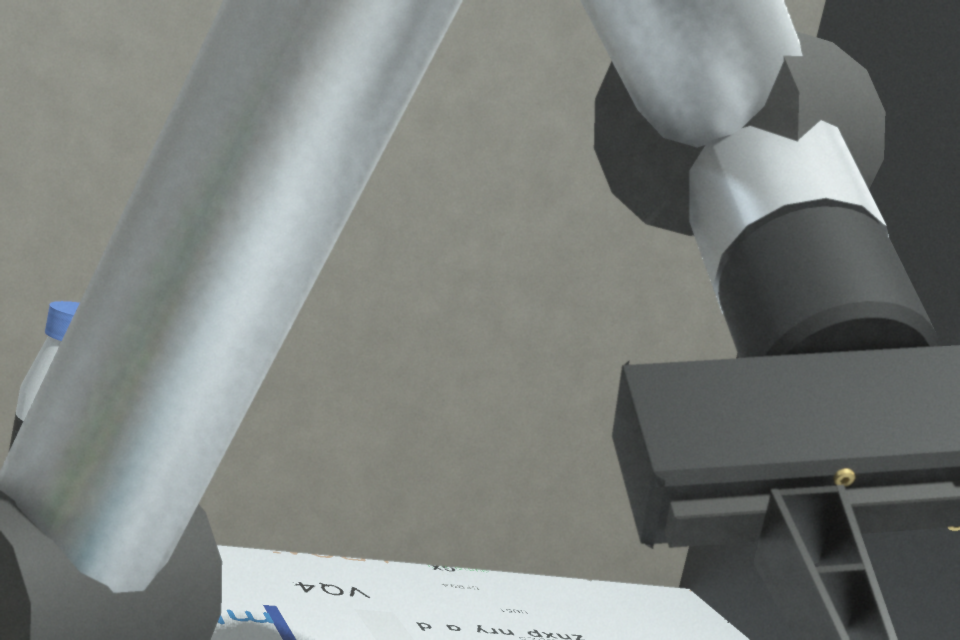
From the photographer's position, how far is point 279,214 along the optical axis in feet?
1.390

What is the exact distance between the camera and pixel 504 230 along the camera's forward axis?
332.7 centimetres

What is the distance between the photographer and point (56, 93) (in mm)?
2965

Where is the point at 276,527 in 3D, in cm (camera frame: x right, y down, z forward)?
(-39.5, 40.3, 330.5)

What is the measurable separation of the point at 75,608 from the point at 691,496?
0.168 m

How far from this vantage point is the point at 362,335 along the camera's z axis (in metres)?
3.274

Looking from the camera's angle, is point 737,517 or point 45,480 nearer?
point 737,517

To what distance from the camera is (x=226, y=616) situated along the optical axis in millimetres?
802

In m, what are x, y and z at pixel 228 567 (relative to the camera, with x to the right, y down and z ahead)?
(-0.128, 0.126, 0.868)

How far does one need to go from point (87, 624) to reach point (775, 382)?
0.194 meters

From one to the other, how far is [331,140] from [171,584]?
0.481 ft

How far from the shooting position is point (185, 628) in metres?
0.493

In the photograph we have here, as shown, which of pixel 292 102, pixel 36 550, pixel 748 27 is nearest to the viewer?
pixel 292 102

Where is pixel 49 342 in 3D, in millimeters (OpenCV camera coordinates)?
(-195, 10, 770)

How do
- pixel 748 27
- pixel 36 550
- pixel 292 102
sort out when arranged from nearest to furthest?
pixel 292 102
pixel 36 550
pixel 748 27

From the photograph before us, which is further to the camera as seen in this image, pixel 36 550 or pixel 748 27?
pixel 748 27

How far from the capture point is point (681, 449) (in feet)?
1.373

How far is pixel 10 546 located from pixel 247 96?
0.443ft

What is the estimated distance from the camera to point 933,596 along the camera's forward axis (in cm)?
79.8

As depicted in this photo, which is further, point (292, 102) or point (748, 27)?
point (748, 27)

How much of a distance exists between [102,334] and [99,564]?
0.066m

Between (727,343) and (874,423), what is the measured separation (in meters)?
3.166

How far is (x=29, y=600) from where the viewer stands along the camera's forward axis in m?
0.441
